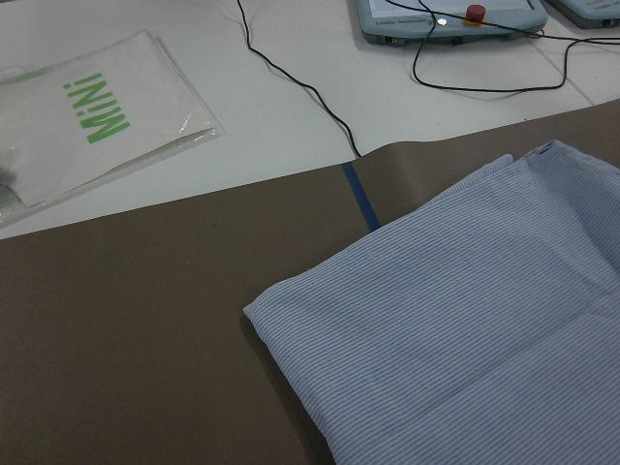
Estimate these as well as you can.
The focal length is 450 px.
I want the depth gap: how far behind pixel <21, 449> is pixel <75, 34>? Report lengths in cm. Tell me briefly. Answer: Just about 47.8 cm.
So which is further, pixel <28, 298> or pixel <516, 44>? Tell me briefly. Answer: Pixel <516, 44> is further away.
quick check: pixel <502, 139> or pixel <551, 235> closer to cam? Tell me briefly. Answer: That would be pixel <551, 235>.
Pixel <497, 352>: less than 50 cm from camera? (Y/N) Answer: Y
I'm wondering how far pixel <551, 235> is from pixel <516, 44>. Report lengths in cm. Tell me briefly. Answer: Around 47.2 cm.
